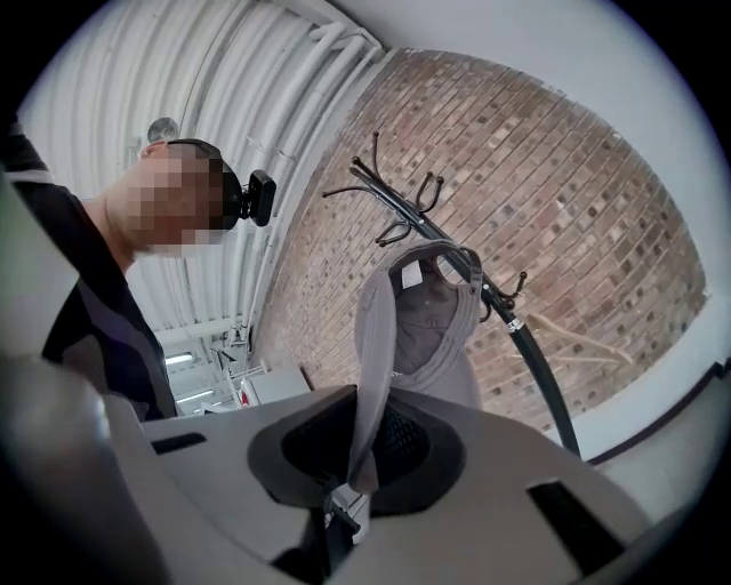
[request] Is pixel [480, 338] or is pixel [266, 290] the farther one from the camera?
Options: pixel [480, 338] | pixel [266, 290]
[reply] pixel [266, 290]
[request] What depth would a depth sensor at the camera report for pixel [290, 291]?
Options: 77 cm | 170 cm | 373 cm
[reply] 170 cm
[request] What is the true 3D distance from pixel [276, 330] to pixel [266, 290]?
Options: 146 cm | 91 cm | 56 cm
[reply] 56 cm
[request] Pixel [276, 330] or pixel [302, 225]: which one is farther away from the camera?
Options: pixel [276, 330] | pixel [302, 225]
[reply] pixel [276, 330]
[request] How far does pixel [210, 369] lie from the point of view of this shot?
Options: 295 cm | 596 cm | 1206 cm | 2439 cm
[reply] 295 cm
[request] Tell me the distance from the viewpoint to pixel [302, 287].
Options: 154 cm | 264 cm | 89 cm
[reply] 154 cm
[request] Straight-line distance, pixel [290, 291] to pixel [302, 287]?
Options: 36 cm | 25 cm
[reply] 25 cm
